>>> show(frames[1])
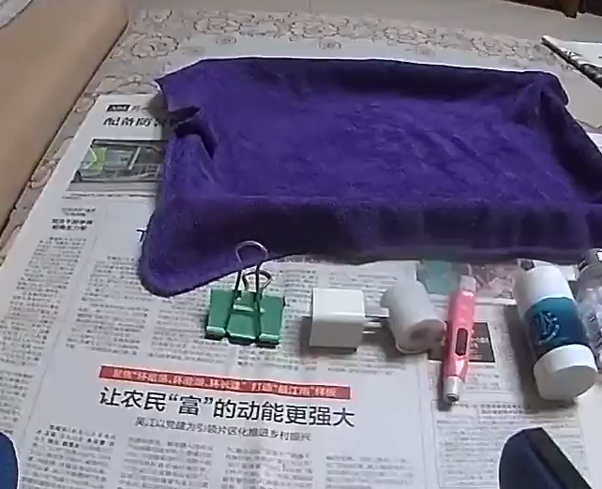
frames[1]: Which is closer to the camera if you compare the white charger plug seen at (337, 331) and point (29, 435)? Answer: point (29, 435)
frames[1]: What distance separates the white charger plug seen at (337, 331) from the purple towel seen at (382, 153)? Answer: roughly 19.5 cm
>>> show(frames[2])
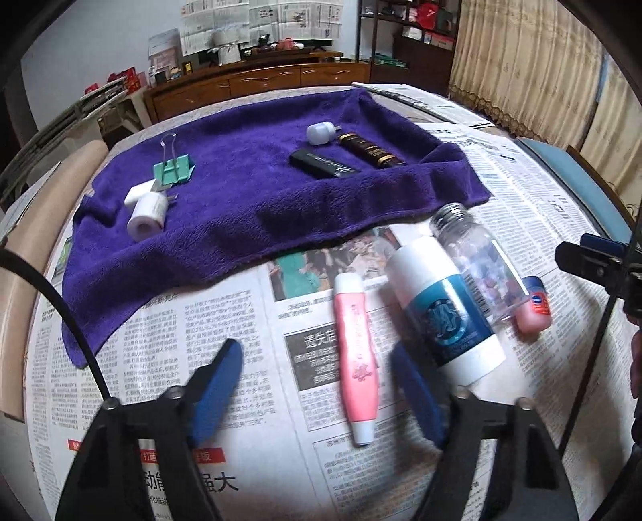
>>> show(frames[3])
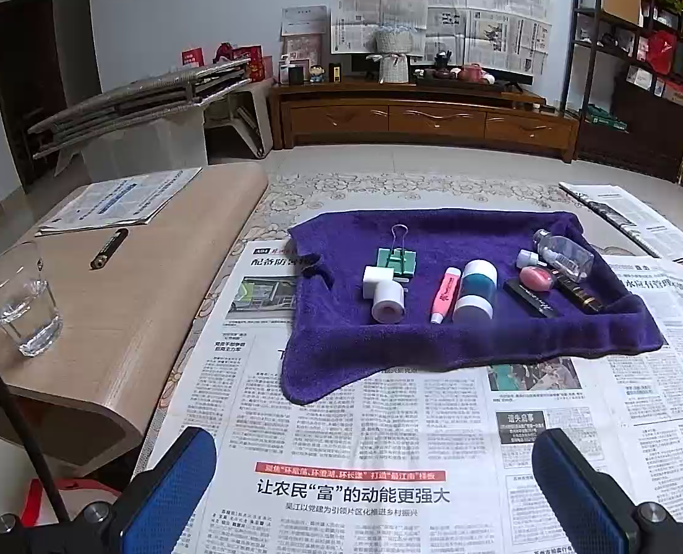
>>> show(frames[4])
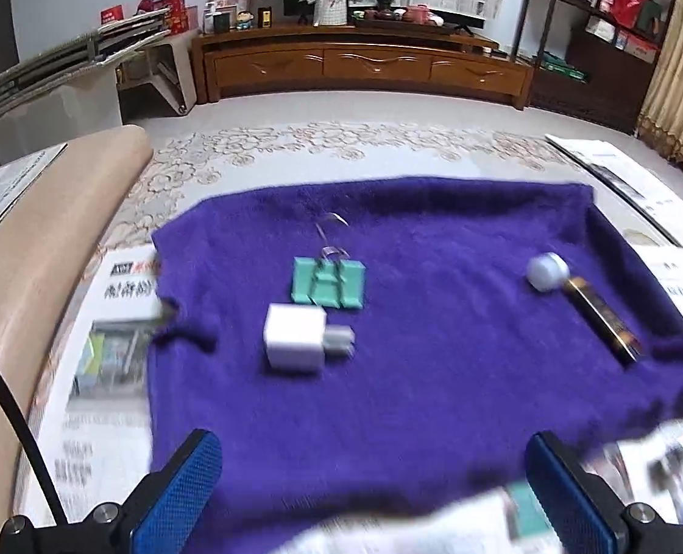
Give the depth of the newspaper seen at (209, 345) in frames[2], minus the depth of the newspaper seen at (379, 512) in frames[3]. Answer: -9.0 cm
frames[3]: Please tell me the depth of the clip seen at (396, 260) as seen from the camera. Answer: roughly 41.0 cm
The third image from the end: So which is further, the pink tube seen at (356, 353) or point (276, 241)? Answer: point (276, 241)
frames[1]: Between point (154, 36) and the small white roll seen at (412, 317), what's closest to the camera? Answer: the small white roll seen at (412, 317)
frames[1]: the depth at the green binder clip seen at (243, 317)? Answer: roughly 32.3 cm
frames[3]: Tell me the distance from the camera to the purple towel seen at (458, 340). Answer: roughly 29.7 cm
